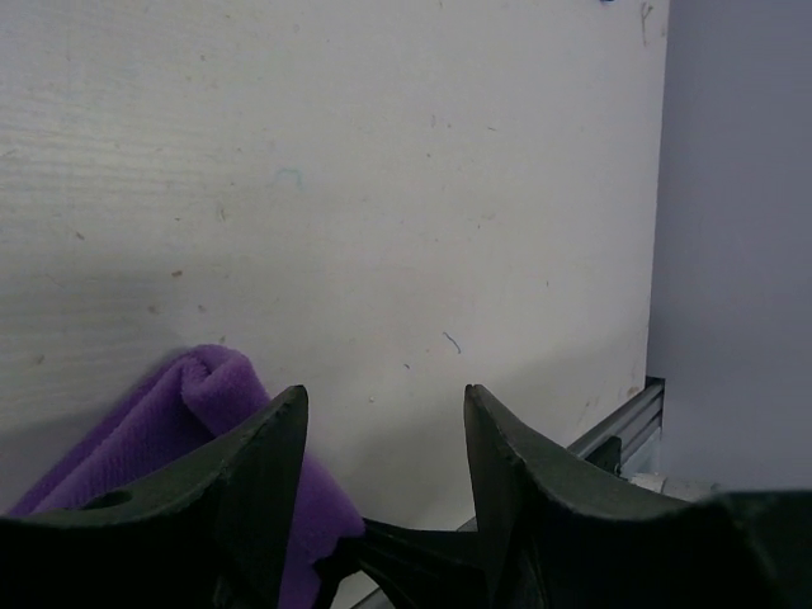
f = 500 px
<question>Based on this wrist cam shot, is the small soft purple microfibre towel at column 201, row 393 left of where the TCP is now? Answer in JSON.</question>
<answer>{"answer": true}</answer>
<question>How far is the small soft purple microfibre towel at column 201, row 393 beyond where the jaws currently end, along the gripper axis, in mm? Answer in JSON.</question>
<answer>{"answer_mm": 10}</answer>
